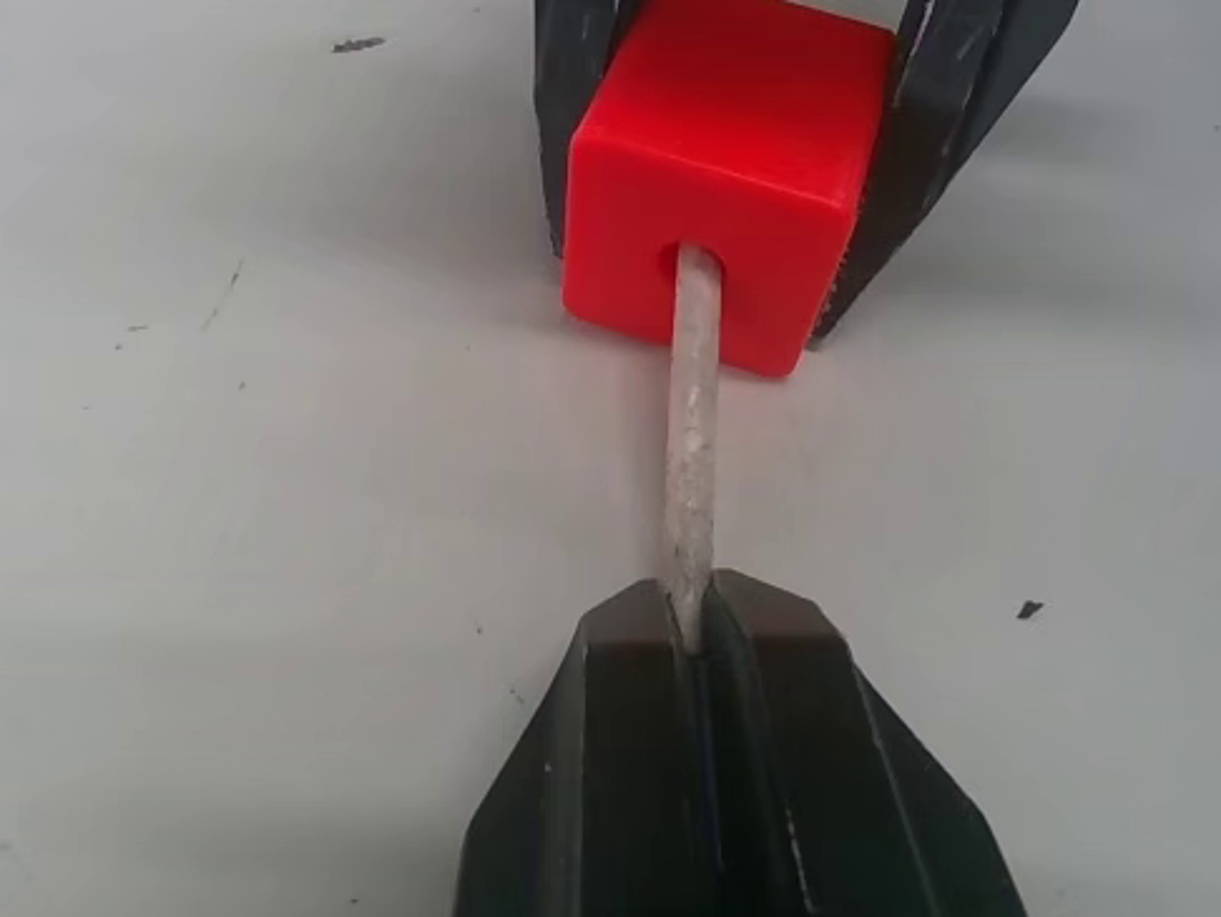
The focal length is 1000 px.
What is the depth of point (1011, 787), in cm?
9.5
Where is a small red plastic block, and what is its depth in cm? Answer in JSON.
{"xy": [727, 134], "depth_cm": 9.8}
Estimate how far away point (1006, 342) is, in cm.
12.1
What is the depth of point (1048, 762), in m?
0.097
